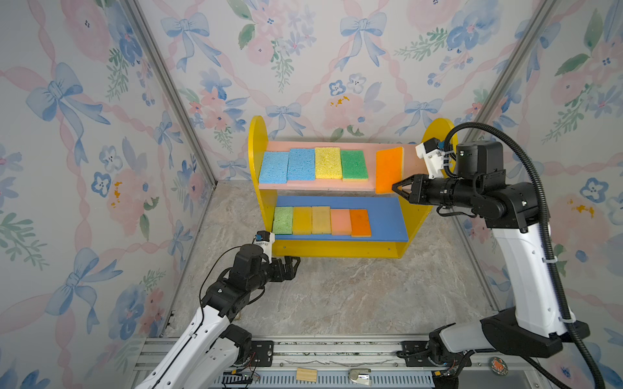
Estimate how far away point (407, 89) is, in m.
0.914
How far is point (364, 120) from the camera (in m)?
1.012
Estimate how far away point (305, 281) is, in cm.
91.1
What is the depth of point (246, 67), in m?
0.856
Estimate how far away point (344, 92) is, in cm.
92.6
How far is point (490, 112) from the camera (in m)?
0.941
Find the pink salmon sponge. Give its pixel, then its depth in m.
(341, 221), 0.870 m
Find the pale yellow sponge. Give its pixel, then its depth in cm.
(321, 215), 89.8 cm
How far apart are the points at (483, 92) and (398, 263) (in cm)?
72.4
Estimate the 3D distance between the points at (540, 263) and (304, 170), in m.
0.518
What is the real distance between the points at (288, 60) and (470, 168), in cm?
70.5
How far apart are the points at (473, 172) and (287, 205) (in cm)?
65.0
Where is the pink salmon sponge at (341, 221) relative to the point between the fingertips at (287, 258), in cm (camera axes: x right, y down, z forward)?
18.5, -11.3, 9.2
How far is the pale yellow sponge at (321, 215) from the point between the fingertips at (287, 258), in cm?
21.3
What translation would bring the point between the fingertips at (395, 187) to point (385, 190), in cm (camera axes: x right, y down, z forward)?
-2.3, 0.8, 0.5
